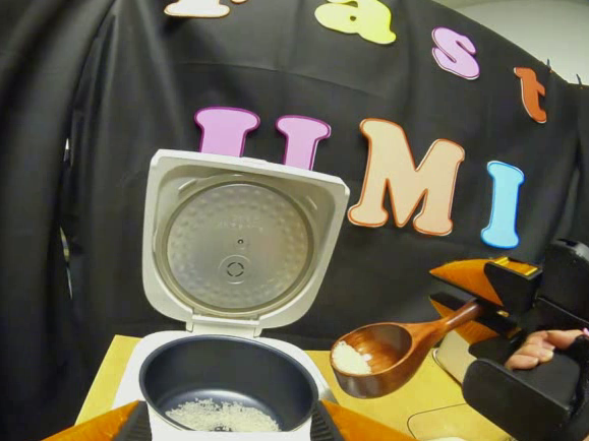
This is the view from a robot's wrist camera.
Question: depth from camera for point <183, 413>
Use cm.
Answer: 32.7 cm

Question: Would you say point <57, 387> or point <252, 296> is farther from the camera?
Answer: point <57, 387>

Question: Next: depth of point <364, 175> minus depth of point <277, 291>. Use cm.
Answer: 40.4 cm

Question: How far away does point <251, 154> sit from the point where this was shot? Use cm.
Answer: 78.5 cm

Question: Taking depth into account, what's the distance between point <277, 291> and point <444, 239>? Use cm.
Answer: 67.9 cm

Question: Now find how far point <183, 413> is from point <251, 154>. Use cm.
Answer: 65.4 cm

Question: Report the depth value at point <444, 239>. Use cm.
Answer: 90.0 cm

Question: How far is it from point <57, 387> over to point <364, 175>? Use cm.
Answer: 99.0 cm

